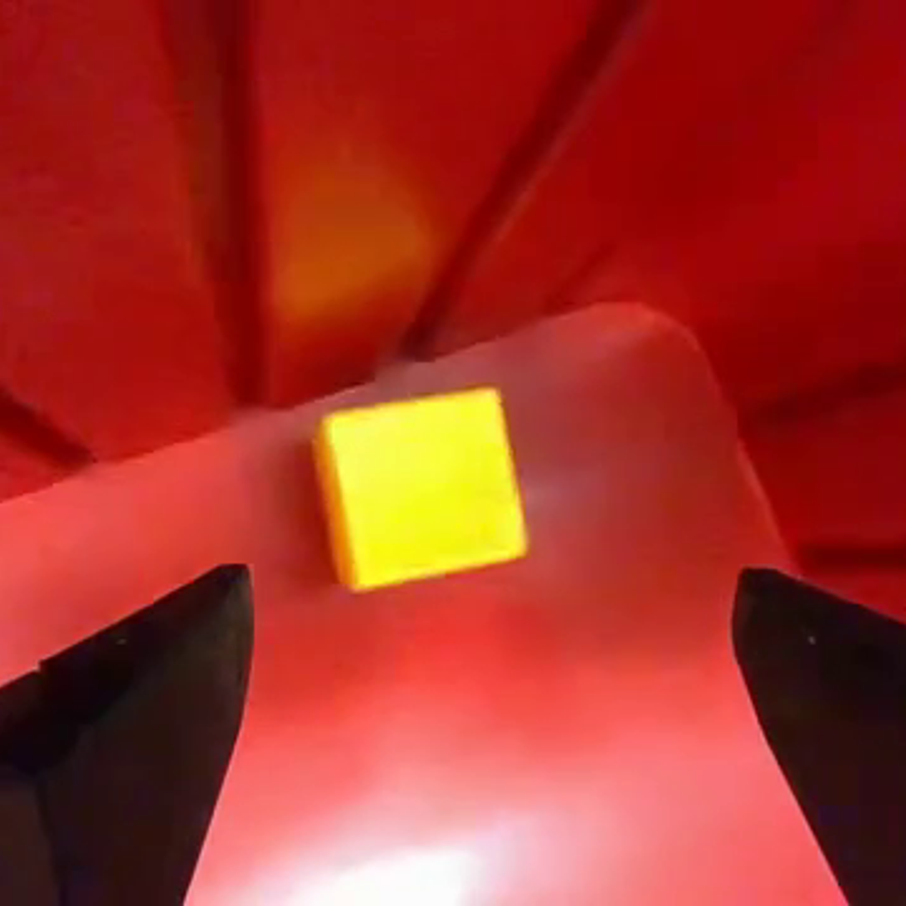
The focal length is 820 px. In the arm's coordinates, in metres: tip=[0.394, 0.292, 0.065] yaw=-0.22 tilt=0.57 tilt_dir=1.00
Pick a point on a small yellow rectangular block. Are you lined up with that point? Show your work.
Small yellow rectangular block: at (411, 456)
Going straight down, the gripper lands at: (414, 607)
Offset right in the picture ~ -0.007 m
Offset up in the picture ~ 0.024 m
Picture right, in the arm's axes = (cos(yaw), sin(yaw)) = (cos(-0.22), sin(-0.22)) = (0.976, -0.218)
Picture up, in the arm's axes = (-sin(yaw), cos(yaw)) = (0.218, 0.976)
Move = offset right * picture right + offset up * picture up = -0.007 * (0.976, -0.218) + 0.024 * (0.218, 0.976) = (-0.002, 0.025) m
New position = tip + move = (0.394, 0.292) + (-0.002, 0.025) = (0.392, 0.317) m
Distance to move = sqrt((-0.002)**2 + 0.025**2) = 0.025 m
Lined up (within 0.02 m)? 0.025 >= 0.02, so no
